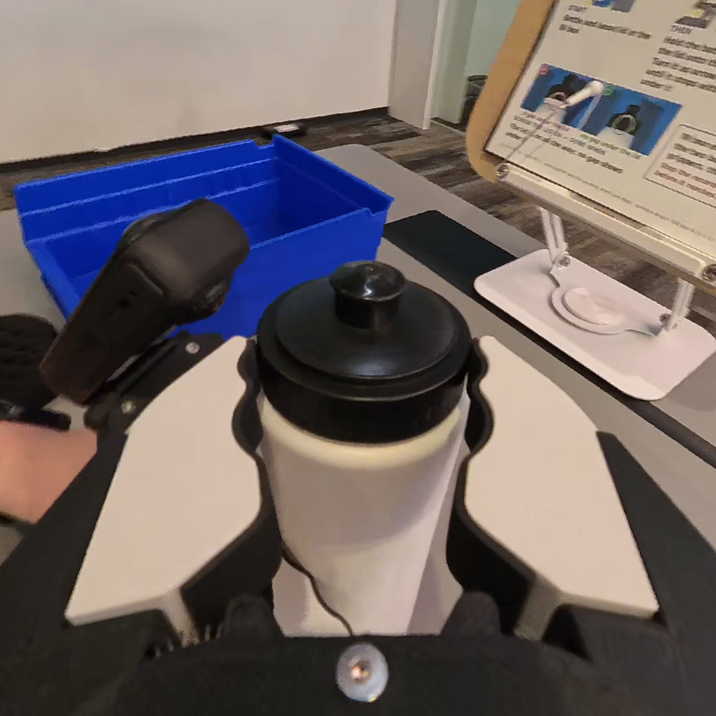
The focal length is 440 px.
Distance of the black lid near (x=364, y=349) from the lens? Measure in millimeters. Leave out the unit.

119

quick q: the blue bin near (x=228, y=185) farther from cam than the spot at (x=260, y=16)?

no

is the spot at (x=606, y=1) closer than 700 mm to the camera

yes

